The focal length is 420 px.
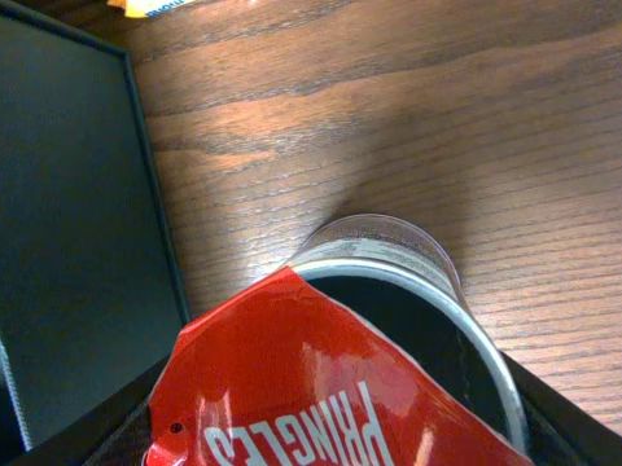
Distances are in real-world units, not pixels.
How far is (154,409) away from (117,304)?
88 mm

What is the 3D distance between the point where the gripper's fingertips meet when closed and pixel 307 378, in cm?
3.0

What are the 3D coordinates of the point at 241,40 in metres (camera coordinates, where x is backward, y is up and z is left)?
(-0.165, 0.076, 0.027)

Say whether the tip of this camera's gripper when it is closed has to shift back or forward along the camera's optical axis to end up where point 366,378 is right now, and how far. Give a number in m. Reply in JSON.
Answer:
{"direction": "back", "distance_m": 0.029}

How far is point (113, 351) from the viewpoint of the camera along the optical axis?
0.480 ft

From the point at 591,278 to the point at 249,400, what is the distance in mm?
132

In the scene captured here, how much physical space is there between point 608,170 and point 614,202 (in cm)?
1.1

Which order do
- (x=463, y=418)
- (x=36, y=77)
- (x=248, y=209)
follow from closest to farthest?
(x=463, y=418), (x=36, y=77), (x=248, y=209)

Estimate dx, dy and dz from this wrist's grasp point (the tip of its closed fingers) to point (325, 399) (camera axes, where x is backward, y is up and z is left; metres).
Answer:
(0.029, 0.008, 0.001)

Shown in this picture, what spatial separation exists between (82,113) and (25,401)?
0.096m

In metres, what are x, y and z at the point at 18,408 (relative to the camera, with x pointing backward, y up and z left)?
(-0.114, -0.047, 0.077)

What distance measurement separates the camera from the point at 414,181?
0.155 metres

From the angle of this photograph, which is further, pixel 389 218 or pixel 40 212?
pixel 389 218

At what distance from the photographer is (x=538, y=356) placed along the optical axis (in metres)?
0.152

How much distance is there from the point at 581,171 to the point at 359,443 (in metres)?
0.125

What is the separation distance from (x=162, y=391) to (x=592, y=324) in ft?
0.476

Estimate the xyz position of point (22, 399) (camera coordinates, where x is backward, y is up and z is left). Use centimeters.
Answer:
(-11.4, -4.4, 7.7)

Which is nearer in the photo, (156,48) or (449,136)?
(449,136)

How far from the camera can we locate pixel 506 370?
0.070m

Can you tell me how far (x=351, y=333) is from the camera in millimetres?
68

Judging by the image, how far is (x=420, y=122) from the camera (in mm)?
151

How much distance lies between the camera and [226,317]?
72 mm

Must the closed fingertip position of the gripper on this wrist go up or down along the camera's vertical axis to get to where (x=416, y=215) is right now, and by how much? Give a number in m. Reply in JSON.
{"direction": "up", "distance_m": 0.041}

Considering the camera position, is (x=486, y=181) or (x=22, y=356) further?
(x=486, y=181)

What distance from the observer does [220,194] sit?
0.178 metres

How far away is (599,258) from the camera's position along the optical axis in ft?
0.463

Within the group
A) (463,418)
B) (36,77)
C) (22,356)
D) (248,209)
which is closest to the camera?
(463,418)
